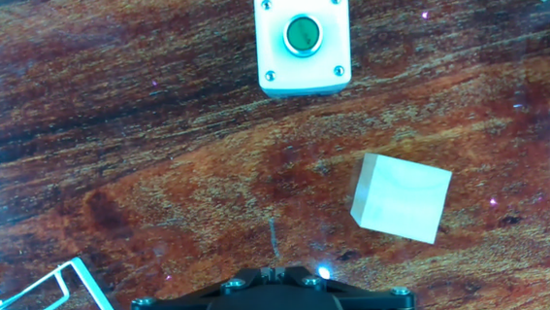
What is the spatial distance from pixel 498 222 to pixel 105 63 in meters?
0.39

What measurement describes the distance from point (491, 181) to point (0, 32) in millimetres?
480

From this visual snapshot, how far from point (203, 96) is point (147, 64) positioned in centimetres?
6.0

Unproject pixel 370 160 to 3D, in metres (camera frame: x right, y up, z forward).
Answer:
(0.081, -0.005, 0.374)

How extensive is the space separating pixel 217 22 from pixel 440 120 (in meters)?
0.22

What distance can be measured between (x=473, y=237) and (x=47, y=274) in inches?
16.00

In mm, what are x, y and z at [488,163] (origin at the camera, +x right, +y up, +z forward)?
(195, -8, 400)

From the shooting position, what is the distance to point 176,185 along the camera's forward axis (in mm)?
416

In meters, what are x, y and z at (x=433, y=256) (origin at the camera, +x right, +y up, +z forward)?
(0.147, -0.094, 0.405)

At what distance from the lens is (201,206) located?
41.6cm

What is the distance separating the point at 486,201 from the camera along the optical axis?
0.40 meters

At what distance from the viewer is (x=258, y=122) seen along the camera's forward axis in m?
0.41

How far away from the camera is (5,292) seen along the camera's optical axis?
1.403 feet

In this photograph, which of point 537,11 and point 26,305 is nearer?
point 537,11

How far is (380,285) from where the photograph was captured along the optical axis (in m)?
0.41

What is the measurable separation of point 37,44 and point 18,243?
19.2cm

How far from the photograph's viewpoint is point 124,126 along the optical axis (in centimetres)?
41.7

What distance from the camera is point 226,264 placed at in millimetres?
416

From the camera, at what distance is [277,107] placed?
1.342 ft

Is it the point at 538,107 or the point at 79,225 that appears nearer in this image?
the point at 538,107

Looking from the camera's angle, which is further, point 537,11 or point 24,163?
point 24,163
